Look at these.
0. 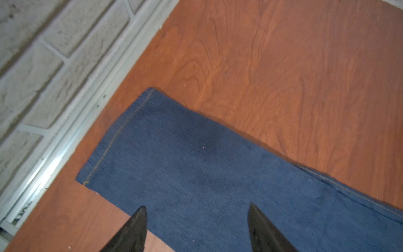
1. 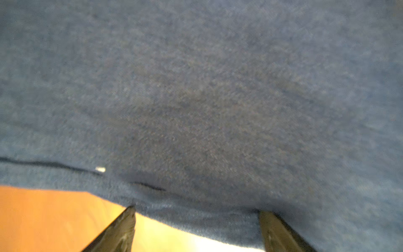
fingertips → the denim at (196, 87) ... 8cm
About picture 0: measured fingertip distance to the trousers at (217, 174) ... 12cm
